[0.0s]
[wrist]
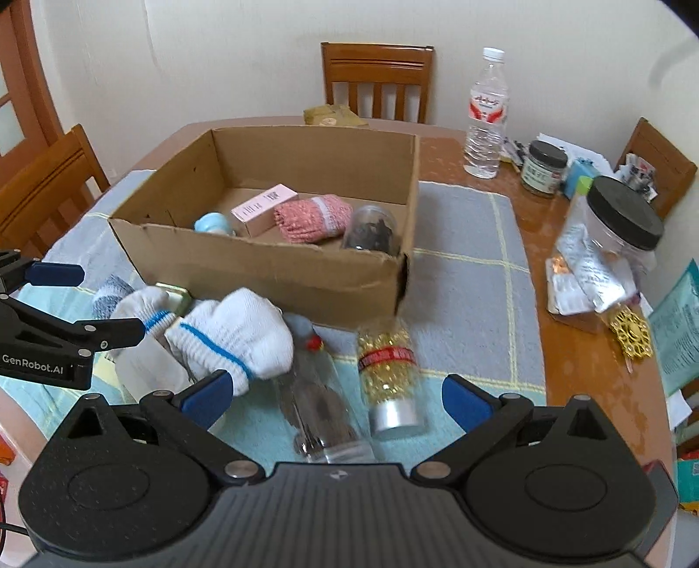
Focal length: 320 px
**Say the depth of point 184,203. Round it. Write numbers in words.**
Thirty-seven centimetres

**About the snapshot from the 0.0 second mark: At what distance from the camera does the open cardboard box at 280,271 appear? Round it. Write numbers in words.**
Twenty-four centimetres

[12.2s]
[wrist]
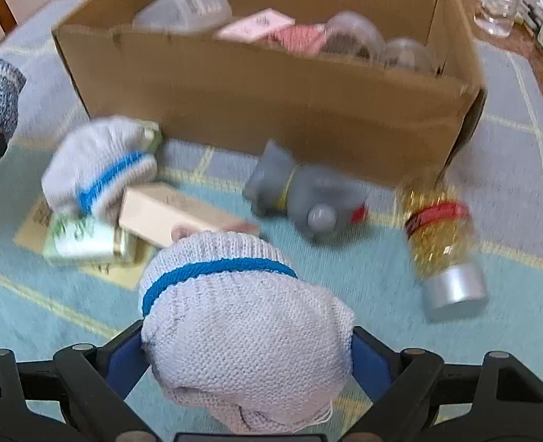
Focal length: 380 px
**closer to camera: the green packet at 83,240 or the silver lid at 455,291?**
The silver lid

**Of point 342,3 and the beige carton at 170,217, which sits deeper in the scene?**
Point 342,3

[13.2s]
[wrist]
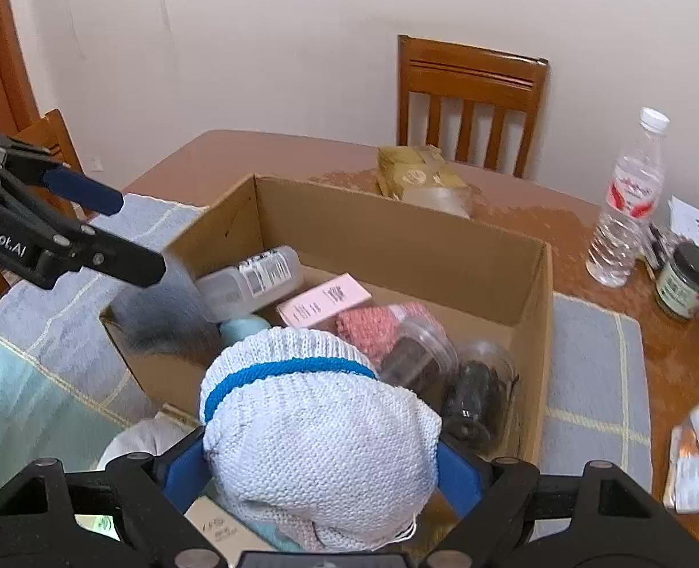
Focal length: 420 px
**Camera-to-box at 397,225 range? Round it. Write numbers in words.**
Thirty-seven centimetres

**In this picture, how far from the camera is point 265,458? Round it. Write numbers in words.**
Ten centimetres

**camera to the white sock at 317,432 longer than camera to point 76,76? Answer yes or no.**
No

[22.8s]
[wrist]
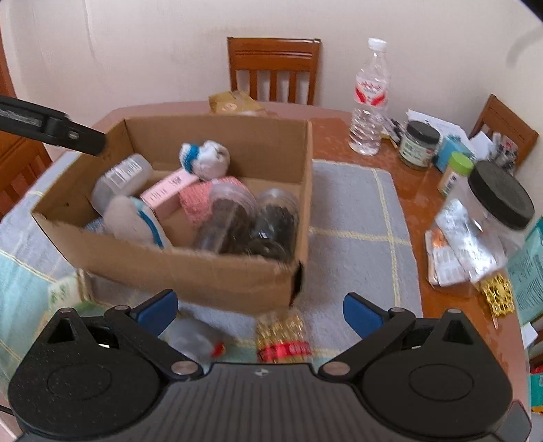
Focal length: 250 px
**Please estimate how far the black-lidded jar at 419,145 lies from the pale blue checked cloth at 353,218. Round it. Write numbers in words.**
Twenty-two centimetres

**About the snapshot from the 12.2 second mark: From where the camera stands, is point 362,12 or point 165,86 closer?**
Point 165,86

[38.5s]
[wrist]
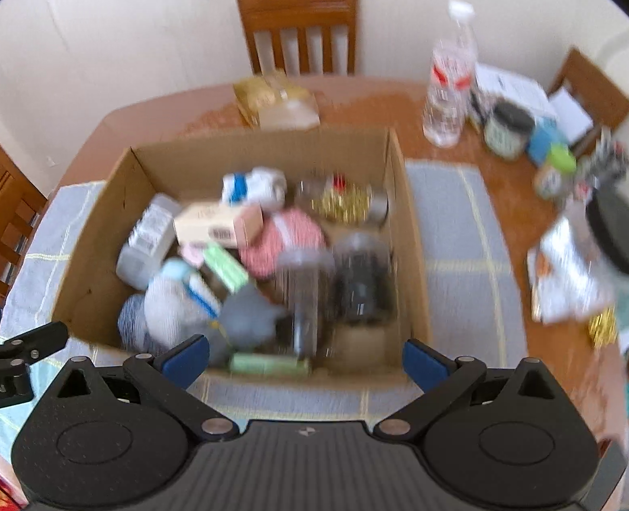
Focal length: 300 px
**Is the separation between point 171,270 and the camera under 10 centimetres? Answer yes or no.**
No

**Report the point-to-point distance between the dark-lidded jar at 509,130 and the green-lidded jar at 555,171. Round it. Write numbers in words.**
Nine centimetres

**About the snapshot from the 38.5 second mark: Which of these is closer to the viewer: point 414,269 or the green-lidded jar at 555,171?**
Point 414,269

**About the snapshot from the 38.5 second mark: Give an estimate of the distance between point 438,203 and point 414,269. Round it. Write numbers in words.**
Eighteen centimetres

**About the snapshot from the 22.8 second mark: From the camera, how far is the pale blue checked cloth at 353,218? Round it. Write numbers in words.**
Thirty-three centimetres

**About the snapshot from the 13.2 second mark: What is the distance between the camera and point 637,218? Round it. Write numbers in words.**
Thirty-eight centimetres

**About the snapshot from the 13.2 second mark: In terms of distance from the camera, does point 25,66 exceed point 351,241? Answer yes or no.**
Yes

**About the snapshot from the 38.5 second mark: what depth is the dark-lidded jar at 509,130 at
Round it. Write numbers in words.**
Thirty-four centimetres

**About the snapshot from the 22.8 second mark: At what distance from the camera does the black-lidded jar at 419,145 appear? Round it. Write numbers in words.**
Thirty-nine centimetres

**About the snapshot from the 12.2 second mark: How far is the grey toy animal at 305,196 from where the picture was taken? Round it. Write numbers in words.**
Twenty-one centimetres

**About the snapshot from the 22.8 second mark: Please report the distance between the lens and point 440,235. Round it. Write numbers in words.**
Twenty-seven centimetres

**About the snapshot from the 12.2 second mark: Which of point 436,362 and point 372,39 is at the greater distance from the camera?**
Point 372,39

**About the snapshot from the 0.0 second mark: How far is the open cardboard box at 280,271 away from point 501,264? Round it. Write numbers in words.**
Twenty-five centimetres

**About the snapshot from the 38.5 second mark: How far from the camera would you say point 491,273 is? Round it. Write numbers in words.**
Twenty-nine centimetres

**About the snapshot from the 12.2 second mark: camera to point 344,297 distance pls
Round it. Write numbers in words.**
Twenty-two centimetres

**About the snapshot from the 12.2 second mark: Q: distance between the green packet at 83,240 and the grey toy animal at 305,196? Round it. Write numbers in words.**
Fourteen centimetres

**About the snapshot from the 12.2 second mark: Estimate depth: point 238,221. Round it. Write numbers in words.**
Twenty-three centimetres

